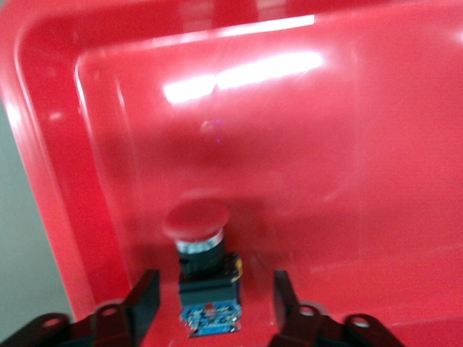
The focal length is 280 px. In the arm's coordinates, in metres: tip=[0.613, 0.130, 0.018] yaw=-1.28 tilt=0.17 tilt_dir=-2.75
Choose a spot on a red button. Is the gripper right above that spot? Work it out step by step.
Red button: pixel (204, 271)
Going straight down, the gripper lands at: (216, 282)
Gap right in the picture ≈ -0.006 m
Gap up in the picture ≈ 0.012 m
Picture right, in the arm's axes = (cos(yaw), sin(yaw)) = (cos(-1.28), sin(-1.28)) = (0.287, -0.958)
Picture up, in the arm's axes = (-sin(yaw), cos(yaw)) = (0.958, 0.287)
Move = gap right * picture right + gap up * picture up = -0.006 * (0.287, -0.958) + 0.012 * (0.958, 0.287) = (0.010, 0.009) m
Target = tip + move = (0.613, 0.130) + (0.010, 0.009) = (0.623, 0.139) m
Distance to move = sqrt(0.010^2 + 0.009^2) = 0.013 m
Lined up (within 0.02 m)? 0.013 < 0.02, so yes
